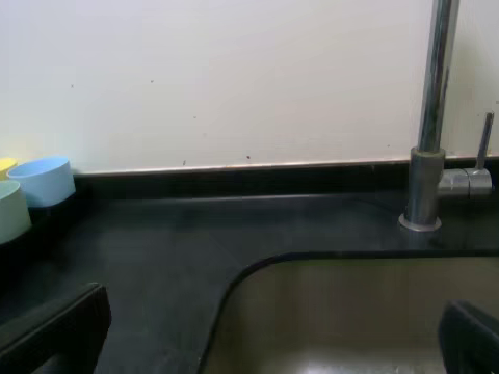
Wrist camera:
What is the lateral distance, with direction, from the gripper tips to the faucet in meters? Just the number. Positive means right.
0.14

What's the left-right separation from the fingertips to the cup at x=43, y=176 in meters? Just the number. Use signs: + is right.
-0.31

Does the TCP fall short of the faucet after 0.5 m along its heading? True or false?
False.

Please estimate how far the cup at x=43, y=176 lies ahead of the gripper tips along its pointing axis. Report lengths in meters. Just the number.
0.28

